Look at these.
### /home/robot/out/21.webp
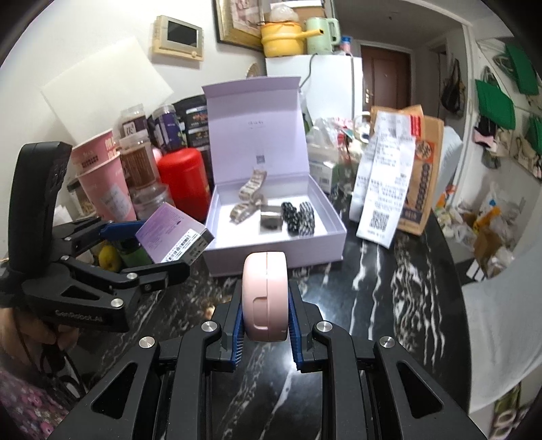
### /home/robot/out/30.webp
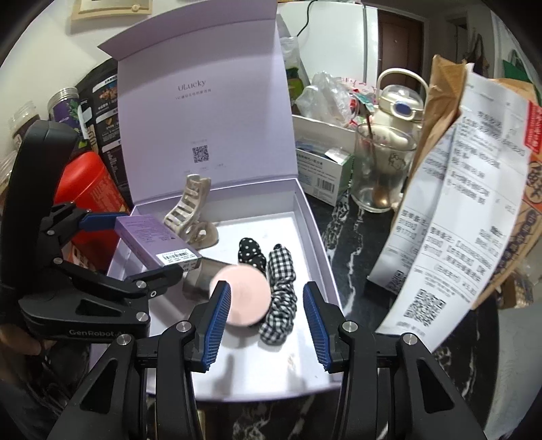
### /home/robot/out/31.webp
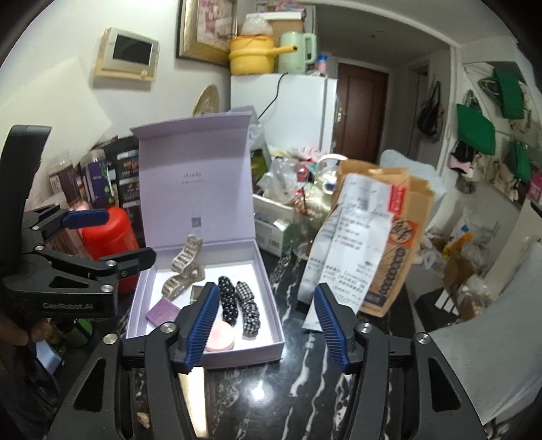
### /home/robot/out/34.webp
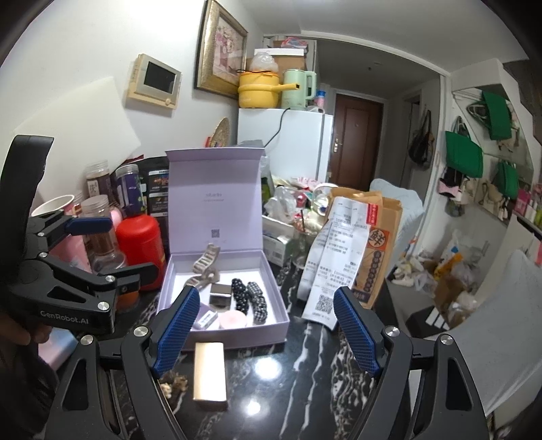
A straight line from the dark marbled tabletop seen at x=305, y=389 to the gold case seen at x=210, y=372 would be 5.8 in long.
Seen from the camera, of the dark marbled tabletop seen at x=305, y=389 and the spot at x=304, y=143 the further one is the spot at x=304, y=143.
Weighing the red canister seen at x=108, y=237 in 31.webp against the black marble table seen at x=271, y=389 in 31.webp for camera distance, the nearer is the black marble table.
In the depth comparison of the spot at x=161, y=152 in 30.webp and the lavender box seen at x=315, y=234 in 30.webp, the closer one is the lavender box seen at x=315, y=234 in 30.webp.
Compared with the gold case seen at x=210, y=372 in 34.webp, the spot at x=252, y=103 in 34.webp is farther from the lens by 27.9 in.
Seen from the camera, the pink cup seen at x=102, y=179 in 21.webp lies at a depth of 9.1 in.
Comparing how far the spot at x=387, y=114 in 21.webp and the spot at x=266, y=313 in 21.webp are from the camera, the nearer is the spot at x=266, y=313 in 21.webp.
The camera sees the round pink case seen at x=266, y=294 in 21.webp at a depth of 3.5 in.
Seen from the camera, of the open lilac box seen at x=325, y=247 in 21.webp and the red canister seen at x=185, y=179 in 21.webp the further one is the red canister.
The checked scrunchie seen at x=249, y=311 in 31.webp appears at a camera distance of 11.8 in.
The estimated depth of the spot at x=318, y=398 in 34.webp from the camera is 9.3 in.
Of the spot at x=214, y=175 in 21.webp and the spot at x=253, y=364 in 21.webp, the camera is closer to the spot at x=253, y=364 in 21.webp.
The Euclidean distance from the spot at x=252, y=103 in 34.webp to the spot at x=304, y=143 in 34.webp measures 13.8 in.
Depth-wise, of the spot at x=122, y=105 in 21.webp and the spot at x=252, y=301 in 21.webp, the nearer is the spot at x=252, y=301 in 21.webp.
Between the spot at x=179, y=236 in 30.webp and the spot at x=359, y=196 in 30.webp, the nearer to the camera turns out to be the spot at x=179, y=236 in 30.webp.
